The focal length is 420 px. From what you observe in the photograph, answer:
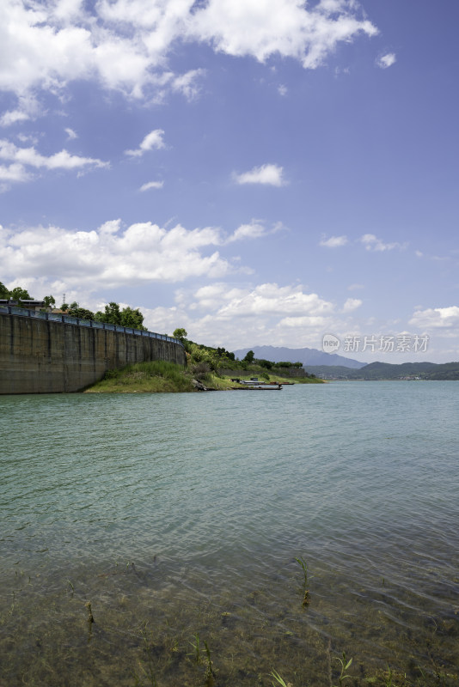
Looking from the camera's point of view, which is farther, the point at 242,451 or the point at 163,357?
the point at 163,357

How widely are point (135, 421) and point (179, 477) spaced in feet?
49.6

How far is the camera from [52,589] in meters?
5.82

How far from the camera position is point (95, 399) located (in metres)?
44.8

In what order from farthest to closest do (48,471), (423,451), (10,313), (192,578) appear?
(10,313), (423,451), (48,471), (192,578)

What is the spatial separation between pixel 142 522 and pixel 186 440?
36.8 feet

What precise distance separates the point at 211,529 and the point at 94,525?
7.84ft

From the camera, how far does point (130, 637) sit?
4727mm

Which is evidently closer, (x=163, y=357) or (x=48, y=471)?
(x=48, y=471)

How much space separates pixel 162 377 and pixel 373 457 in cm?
5296

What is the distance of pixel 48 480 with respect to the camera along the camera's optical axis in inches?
468

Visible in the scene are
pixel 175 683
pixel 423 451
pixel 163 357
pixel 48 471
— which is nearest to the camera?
pixel 175 683

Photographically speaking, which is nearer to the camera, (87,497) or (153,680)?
(153,680)

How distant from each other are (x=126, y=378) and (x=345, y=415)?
34656 millimetres

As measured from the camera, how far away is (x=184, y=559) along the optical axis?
270 inches

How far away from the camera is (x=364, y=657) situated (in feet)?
14.6

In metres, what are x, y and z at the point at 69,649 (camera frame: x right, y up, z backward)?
(-1.71, -3.27, -4.52)

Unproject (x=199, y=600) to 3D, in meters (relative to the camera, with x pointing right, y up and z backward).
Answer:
(-0.39, -3.35, -5.52)

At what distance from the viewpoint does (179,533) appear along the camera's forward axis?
8117 millimetres

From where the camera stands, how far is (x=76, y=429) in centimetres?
2230

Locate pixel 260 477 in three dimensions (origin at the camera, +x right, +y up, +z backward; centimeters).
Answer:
(95, -409, -1289)

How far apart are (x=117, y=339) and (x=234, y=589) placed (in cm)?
5918

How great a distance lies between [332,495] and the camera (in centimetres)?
1099
